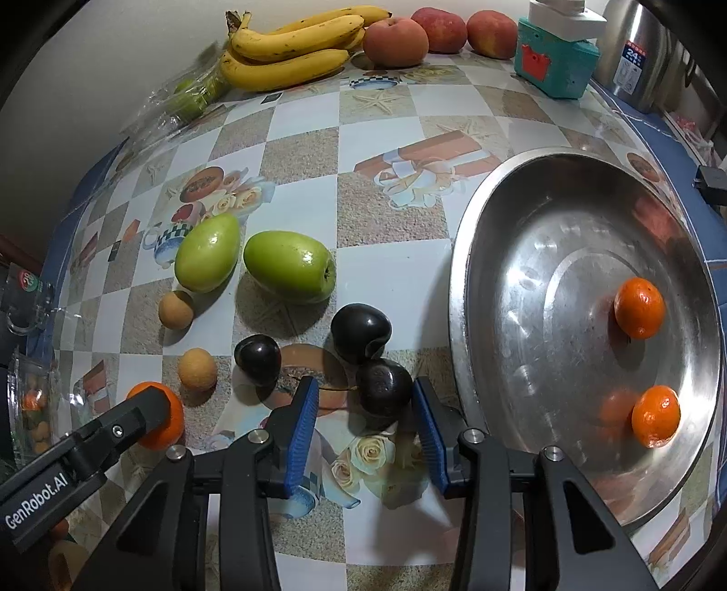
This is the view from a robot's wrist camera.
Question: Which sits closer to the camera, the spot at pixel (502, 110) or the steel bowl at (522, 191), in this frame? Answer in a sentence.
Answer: Comparing the spot at pixel (502, 110) and the steel bowl at (522, 191), the smaller distance from the camera belongs to the steel bowl at (522, 191).

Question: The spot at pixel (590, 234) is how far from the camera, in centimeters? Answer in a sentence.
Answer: The distance from the camera to the spot at pixel (590, 234) is 13.7 cm.

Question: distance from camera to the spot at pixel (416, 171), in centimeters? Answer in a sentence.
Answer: The spot at pixel (416, 171) appears at a camera distance of 16.9 cm.

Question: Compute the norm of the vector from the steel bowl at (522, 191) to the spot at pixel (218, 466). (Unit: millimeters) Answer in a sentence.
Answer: The straight-line distance between the steel bowl at (522, 191) and the spot at pixel (218, 466) is 190 mm.

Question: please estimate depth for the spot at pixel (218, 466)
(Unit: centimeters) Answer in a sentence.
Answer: In camera coordinates, the spot at pixel (218, 466) has a depth of 6.6 cm.

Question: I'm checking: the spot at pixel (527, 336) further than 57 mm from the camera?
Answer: Yes.

